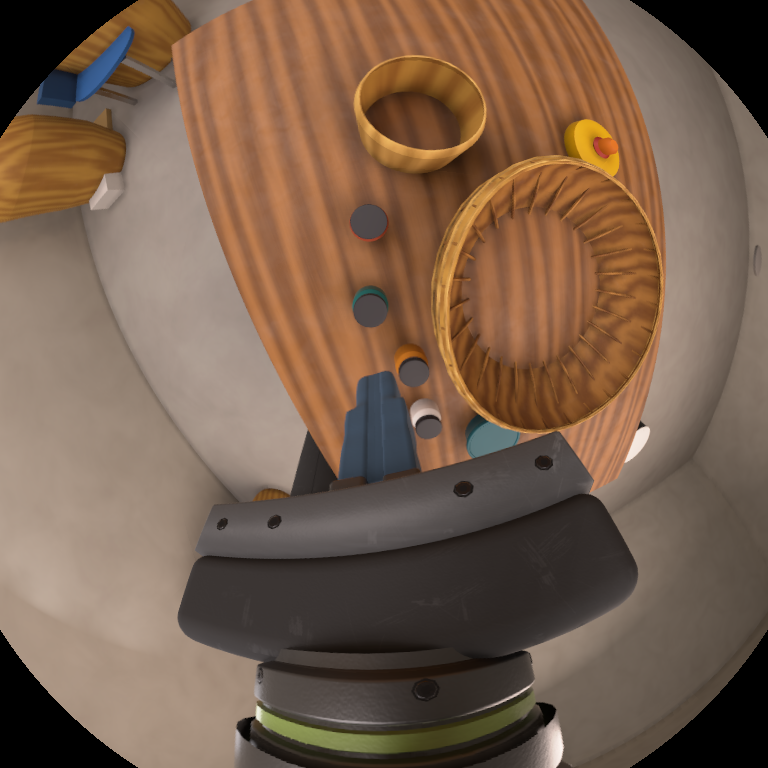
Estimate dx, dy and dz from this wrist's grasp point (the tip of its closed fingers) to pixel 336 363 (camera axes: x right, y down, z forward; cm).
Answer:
(-8.3, -3.9, 33.3)

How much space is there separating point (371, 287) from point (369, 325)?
0.07m

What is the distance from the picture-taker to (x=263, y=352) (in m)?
1.26

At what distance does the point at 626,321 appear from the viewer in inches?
15.55

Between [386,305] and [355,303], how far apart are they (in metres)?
0.04

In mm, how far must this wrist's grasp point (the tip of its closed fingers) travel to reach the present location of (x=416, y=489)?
95

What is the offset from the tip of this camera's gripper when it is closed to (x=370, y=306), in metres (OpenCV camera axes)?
(-0.017, -0.112, 0.224)

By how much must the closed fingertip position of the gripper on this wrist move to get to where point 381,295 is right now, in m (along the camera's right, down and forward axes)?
(-0.001, -0.133, 0.238)

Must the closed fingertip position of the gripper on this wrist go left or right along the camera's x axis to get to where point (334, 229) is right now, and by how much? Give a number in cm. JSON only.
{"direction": "left", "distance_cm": 7.4}

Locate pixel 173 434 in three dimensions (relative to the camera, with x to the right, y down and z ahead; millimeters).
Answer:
(-1399, 336, 1432)

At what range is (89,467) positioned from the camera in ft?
2.44

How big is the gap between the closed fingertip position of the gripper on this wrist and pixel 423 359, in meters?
0.30

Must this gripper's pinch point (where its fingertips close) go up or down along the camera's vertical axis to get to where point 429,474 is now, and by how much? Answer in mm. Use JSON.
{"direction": "down", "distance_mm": 20}

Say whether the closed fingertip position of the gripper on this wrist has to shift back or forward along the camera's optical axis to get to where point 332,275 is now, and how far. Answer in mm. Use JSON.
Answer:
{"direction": "forward", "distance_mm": 255}

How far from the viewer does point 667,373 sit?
4.706 feet

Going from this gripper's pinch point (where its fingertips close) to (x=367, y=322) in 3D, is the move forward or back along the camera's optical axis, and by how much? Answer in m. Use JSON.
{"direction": "forward", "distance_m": 0.235}

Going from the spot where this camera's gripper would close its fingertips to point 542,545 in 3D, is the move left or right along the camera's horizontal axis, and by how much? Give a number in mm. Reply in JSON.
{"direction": "right", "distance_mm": 33}

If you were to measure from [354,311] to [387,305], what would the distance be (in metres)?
0.05

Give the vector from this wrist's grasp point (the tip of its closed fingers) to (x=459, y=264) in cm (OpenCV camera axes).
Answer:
(11.9, -18.7, 23.2)

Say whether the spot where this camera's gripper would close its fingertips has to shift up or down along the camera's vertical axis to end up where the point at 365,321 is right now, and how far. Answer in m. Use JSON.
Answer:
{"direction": "up", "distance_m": 0.093}
